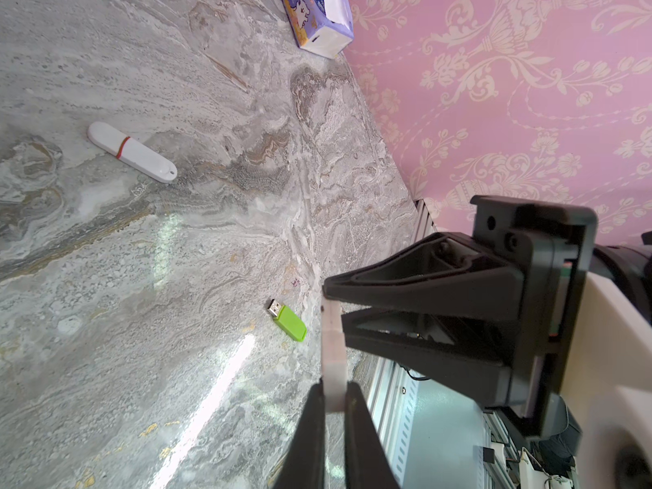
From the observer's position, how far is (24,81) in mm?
178

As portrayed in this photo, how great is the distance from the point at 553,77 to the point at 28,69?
703mm

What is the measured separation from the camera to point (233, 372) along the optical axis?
244 mm

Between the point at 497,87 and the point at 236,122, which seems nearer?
the point at 236,122

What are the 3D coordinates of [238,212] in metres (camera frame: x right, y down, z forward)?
(-0.088, -0.030, 0.279)

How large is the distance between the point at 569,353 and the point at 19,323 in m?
0.274

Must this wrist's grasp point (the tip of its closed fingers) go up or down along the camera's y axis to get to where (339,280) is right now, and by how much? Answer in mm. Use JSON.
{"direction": "up", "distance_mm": 32}

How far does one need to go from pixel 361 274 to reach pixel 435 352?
4.6 centimetres

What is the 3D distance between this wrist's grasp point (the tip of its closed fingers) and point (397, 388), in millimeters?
398

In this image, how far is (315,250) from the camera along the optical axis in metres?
0.357

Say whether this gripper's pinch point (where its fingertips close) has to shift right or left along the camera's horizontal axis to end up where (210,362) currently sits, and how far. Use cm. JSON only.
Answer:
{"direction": "left", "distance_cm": 9.8}

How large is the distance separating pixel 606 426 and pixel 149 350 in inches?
9.39

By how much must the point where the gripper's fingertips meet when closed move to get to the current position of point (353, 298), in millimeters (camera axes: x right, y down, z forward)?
(9, -27, 27)

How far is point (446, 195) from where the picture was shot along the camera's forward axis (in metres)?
0.697

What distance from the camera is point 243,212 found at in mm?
284

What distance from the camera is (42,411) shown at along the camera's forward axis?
15.8cm

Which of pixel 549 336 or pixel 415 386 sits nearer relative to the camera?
pixel 549 336

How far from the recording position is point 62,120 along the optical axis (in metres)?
0.189

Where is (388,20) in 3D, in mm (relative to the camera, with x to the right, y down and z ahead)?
(125, -413, 530)

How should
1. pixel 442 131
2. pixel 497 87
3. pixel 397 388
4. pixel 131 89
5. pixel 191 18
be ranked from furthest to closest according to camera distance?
pixel 442 131 → pixel 497 87 → pixel 397 388 → pixel 191 18 → pixel 131 89

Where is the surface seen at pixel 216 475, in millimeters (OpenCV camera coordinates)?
(-84, 167, 218)

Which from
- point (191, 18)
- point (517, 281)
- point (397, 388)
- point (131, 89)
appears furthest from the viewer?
point (397, 388)

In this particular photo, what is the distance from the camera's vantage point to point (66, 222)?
181 mm

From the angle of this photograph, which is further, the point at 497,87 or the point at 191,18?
the point at 497,87

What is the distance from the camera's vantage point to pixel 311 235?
357mm

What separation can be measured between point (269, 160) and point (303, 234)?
92 millimetres

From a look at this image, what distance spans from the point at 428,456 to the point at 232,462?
0.392 metres
